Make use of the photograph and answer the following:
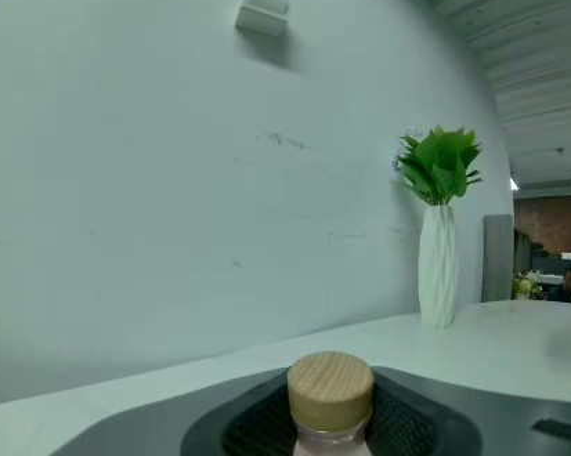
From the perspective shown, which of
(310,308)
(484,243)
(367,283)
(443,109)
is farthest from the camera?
(484,243)

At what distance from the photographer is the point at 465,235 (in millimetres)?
582

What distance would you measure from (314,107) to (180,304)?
37.5 centimetres

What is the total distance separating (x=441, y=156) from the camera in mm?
251

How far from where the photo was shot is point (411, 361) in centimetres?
18.4

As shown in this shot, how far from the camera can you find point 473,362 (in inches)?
5.74

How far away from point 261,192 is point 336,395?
274mm

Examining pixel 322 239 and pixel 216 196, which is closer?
pixel 216 196

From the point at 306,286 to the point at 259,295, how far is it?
0.251 feet

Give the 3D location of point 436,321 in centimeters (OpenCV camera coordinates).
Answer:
(24.5, 14.8, 26.3)

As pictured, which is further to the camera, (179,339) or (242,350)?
(242,350)

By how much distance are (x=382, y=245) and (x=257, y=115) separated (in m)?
0.33

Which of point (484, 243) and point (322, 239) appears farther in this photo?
point (484, 243)

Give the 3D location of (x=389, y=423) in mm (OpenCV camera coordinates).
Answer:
(37, 74, 51)

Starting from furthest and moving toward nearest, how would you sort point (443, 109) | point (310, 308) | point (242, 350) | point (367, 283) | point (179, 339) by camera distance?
1. point (443, 109)
2. point (367, 283)
3. point (310, 308)
4. point (242, 350)
5. point (179, 339)

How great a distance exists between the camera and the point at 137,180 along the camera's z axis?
242mm

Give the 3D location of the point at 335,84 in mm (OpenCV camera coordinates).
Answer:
(88, -292, 384)

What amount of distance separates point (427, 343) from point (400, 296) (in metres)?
0.20

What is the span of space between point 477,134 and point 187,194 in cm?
124.7

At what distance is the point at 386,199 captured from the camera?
41.0 cm

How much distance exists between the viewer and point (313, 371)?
76 mm

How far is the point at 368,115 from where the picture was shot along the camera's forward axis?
41.4cm

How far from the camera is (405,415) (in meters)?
0.04
